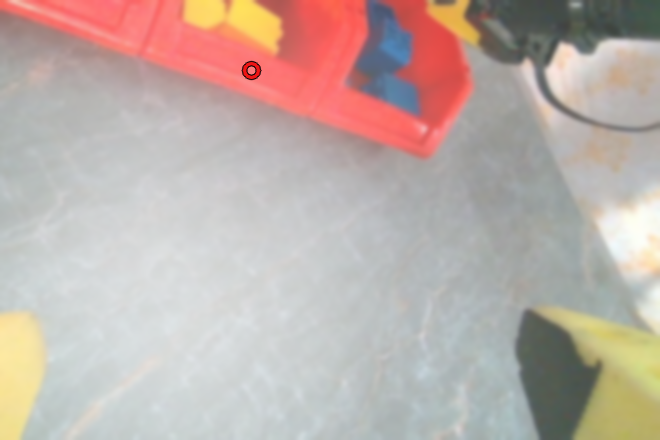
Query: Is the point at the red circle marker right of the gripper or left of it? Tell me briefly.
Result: left
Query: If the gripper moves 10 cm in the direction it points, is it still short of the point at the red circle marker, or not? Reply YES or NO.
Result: YES
